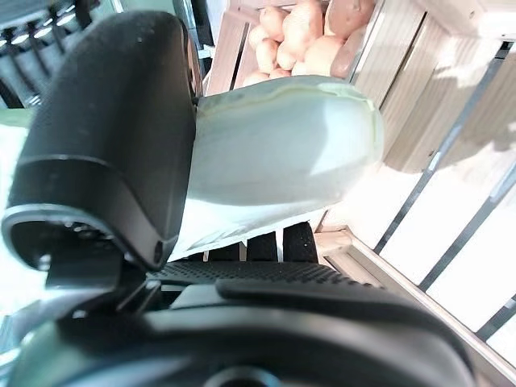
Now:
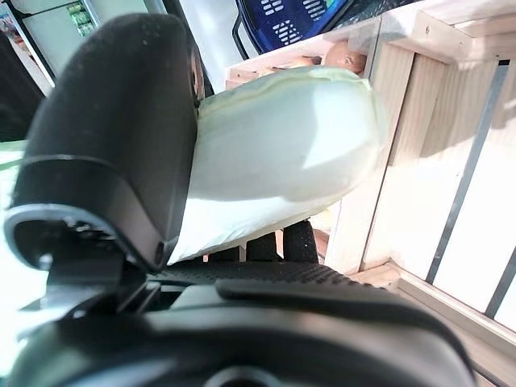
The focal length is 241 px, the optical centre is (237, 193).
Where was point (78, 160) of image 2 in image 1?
on the gripper
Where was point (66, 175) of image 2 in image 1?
on the gripper
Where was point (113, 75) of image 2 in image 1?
on the gripper
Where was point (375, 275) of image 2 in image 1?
[329, 238]
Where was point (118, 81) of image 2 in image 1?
on the gripper
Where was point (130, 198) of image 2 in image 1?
on the gripper
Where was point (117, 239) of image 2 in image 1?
on the gripper
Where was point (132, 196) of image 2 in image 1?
on the gripper
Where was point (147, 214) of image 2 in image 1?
on the gripper
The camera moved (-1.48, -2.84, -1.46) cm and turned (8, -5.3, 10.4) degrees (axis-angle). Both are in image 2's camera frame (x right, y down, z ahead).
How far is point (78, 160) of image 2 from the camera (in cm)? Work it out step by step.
Same point in image 1: it moves with the camera, so can't triangulate
Depth by eye ~ 4.2 cm
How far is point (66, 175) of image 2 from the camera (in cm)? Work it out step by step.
Same point in image 1: it moves with the camera, so can't triangulate
Depth by eye ~ 4.0 cm
